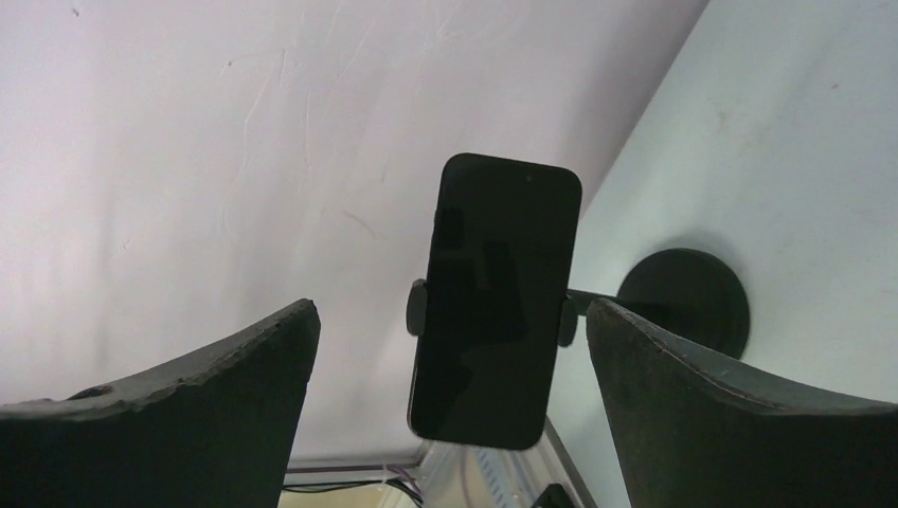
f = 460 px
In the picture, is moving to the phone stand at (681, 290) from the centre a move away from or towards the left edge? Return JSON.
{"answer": "away from"}
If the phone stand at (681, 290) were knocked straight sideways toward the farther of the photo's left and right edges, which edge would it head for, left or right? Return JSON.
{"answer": "left"}
